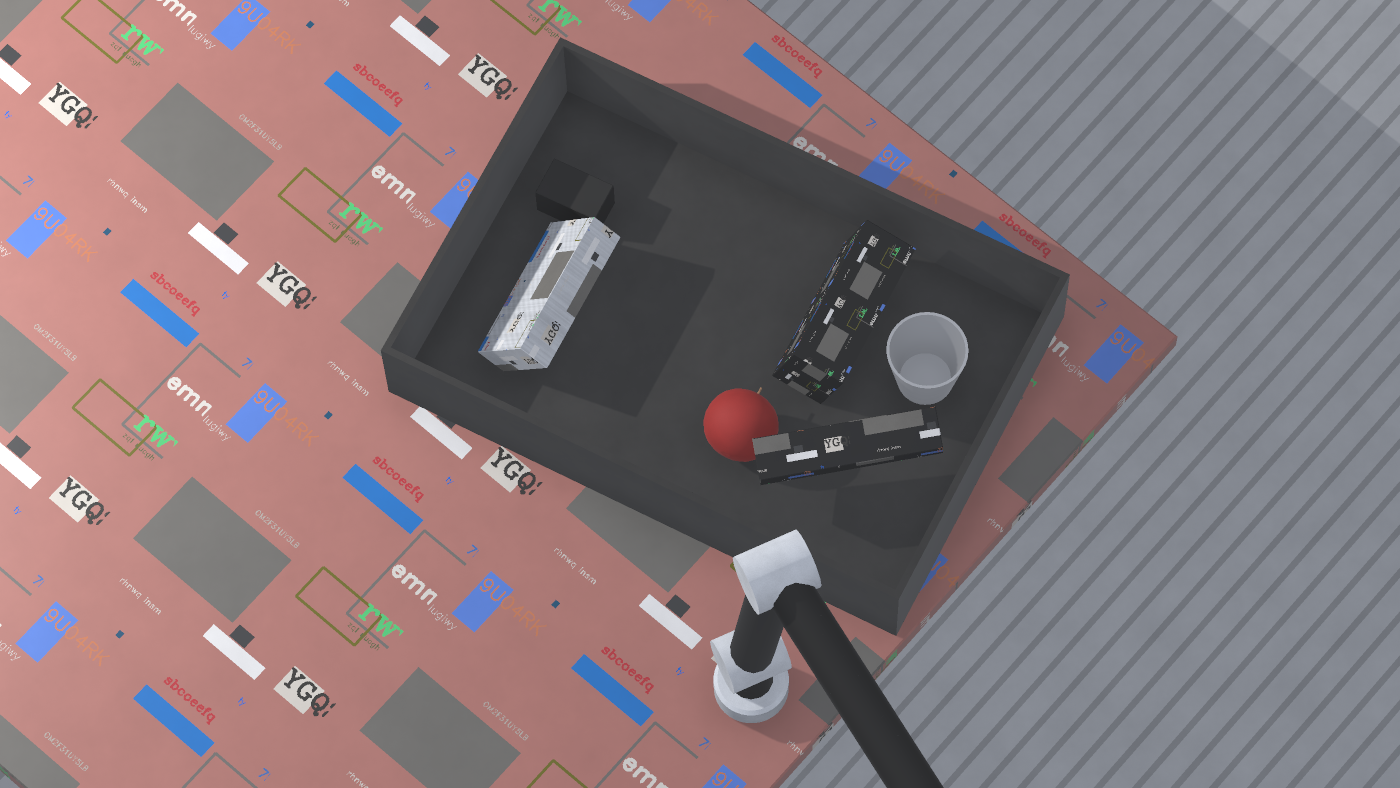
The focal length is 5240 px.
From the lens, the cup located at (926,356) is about 555 cm away.
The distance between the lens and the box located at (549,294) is 548 cm.
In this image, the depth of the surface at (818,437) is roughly 541 cm.
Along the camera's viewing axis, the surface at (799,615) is 487 cm out.
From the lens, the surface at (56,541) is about 549 cm away.
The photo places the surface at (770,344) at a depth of 556 cm.
